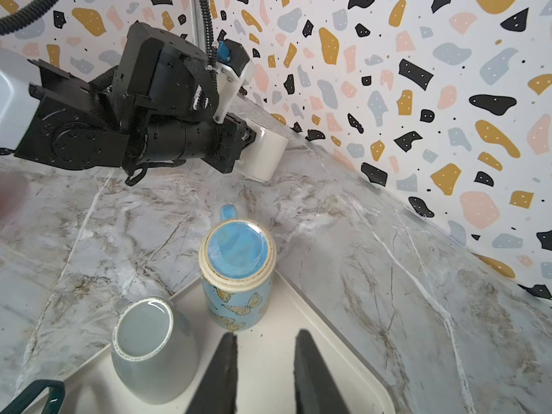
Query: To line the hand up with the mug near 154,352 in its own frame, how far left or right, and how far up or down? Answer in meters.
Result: left by 0.099 m, then down by 0.147 m
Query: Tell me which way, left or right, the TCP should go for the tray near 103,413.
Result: left
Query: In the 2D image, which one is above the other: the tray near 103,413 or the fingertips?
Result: the fingertips
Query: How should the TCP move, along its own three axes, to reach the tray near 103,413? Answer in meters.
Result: left by 0.173 m, then down by 0.248 m, then forward by 0.105 m
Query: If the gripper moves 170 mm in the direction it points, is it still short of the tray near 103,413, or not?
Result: no
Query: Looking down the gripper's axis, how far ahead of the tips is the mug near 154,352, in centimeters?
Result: 9.9 cm
